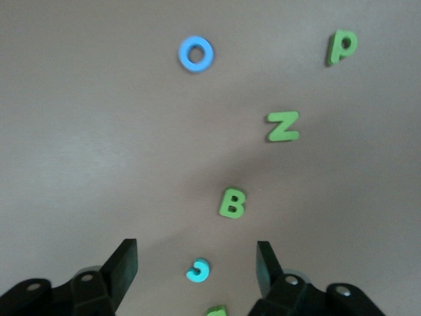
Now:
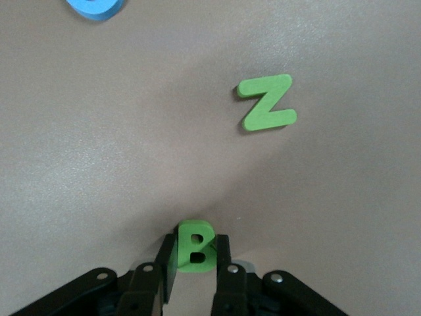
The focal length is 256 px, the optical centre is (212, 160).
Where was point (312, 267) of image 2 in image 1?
[299, 223]
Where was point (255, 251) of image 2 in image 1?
[267, 210]
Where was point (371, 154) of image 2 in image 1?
[340, 160]
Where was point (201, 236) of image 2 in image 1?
[237, 197]
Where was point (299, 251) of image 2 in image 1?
[292, 213]
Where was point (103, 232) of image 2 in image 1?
[182, 190]
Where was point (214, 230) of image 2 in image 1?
[245, 196]
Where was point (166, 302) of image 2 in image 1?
on the gripper
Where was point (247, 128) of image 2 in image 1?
[270, 139]
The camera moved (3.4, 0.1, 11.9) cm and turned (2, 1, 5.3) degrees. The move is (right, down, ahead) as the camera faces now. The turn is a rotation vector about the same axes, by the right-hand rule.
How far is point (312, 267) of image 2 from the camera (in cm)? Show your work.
Same point in image 1: (299, 223)
Lens distortion: small
Corrected for the turn = (299, 223) rotated by (-2, -1, -5.3) degrees = (301, 224)
Disparity in y = 224 - 267 = -43 px
Pixels from centre = 224 - 160 = 64 px
Depth = (focal length * move down - pixels from centre * move ahead) / disparity = (256 * 0.1 - 64 * 11.9) / (-43) = (25.6 - 761.6) / (-43) = -736 / (-43) = 17.1 cm
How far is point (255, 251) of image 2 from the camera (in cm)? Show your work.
Same point in image 1: (267, 210)
Lens distortion: small
Corrected for the turn = (267, 210) rotated by (-2, -1, -5.3) degrees = (268, 214)
Disparity in y = 214 - 251 = -37 px
Pixels from centre = 214 - 160 = 54 px
Depth = (focal length * move down - pixels from centre * move ahead) / disparity = (256 * 0.1 - 54 * 11.9) / (-37) = (25.6 - 642.6) / (-37) = -617 / (-37) = 16.7 cm
